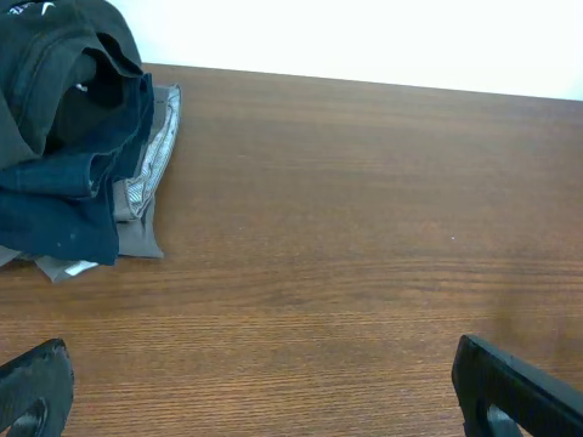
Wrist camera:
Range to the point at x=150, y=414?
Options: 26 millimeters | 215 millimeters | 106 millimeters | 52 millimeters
215 millimeters
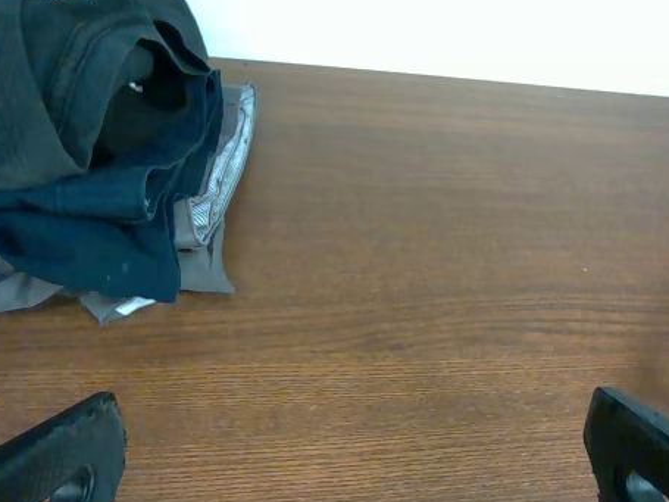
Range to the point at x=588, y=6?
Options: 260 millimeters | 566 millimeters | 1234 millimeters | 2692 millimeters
566 millimeters
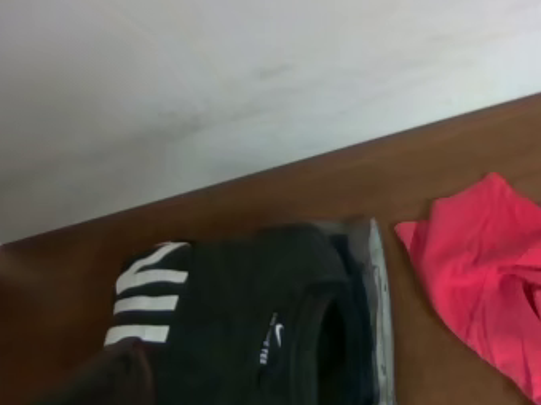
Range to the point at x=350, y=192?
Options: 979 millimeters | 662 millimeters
662 millimeters
